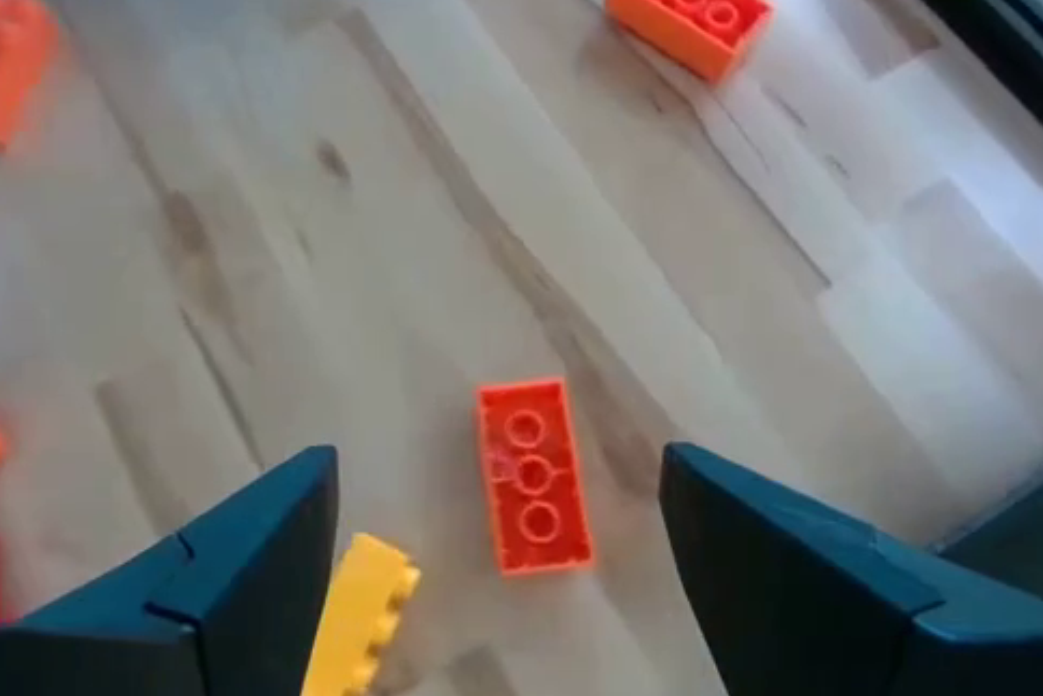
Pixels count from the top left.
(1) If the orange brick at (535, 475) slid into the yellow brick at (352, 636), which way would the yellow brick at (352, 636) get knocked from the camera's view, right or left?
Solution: Left
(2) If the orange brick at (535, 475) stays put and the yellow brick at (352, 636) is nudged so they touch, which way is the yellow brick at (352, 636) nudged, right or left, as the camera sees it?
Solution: Right
